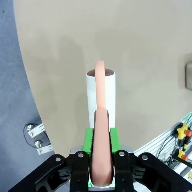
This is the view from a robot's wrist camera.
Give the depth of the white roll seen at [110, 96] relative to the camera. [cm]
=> 19.6cm or so.
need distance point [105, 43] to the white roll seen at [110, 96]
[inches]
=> approx 6.5in
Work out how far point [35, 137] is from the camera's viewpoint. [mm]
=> 1071mm, roughly.
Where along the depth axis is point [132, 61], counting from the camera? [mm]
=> Looks like 358mm.
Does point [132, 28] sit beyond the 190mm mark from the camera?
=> Yes
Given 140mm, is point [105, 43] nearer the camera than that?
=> No
